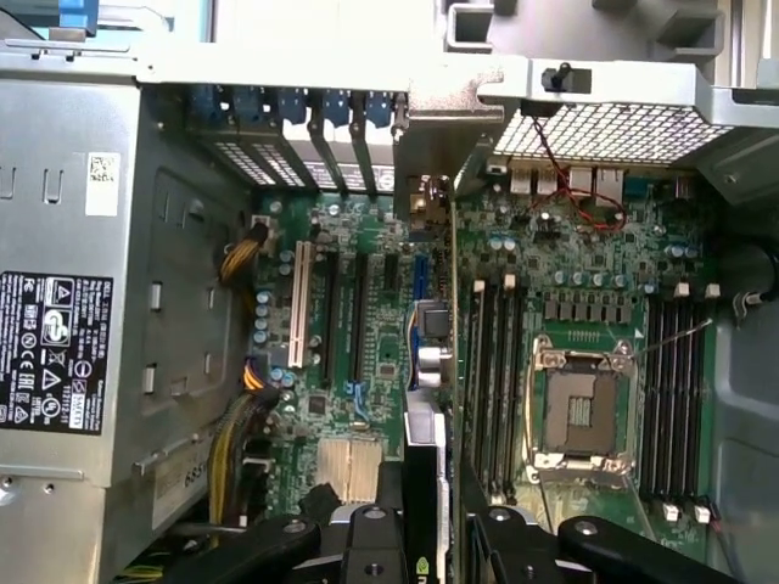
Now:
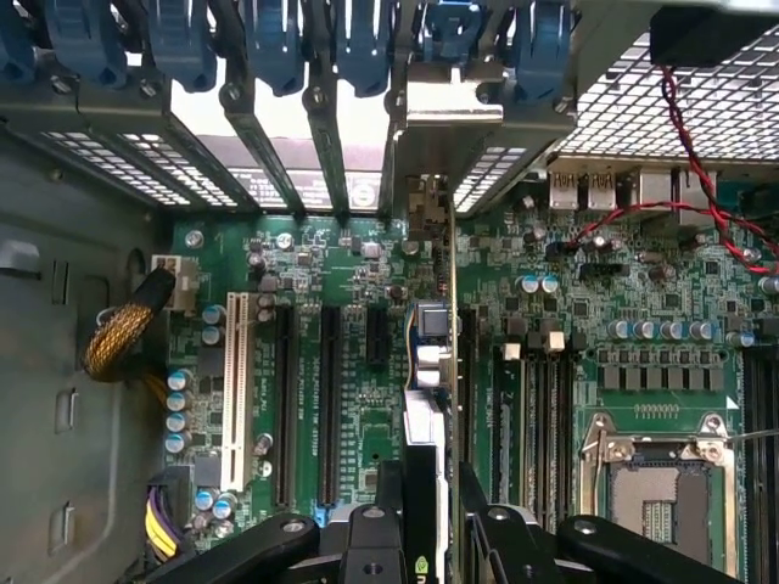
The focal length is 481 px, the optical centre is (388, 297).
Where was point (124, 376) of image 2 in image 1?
[235, 287]
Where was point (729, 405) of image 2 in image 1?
[637, 335]
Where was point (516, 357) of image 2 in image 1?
[481, 289]
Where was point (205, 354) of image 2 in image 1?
[280, 282]
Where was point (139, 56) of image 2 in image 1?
[268, 107]
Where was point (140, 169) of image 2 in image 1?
[255, 162]
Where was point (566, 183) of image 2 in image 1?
[523, 175]
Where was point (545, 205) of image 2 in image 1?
[508, 190]
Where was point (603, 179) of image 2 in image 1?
[549, 174]
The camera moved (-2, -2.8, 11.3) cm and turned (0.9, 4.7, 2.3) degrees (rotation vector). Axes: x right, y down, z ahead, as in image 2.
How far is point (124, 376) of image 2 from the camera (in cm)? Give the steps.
Same point in image 1: (235, 287)
Lens distortion: small
Corrected for the turn = (235, 287) rotated by (-0.9, -4.7, -2.3) degrees = (190, 302)
Shift in y = 302 - 376 = -74 px
Pixels from centre = 302 - 297 = 5 px
Depth = (focal length × move down - pixels from centre × move ahead) / shift = (481 × (-2.8) - 5 × 11.3) / (-74) = (-1346.8 - 56.5) / (-74) = -1403.3 / (-74) = 19.0 cm
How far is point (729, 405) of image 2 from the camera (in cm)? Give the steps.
Same point in image 1: (637, 335)
Lens distortion: small
Corrected for the turn = (637, 335) rotated by (-0.9, -4.7, -2.3) degrees = (591, 332)
Shift in x = 591 - 729 = -138 px
Pixels from centre = 591 - 388 = 203 px
Depth = (focal length × move right - pixels from centre × move ahead) / shift = (481 × (-2) - 203 × 11.3) / (-138) = (-962 - 2293.9) / (-138) = -3255.9 / (-138) = 23.6 cm
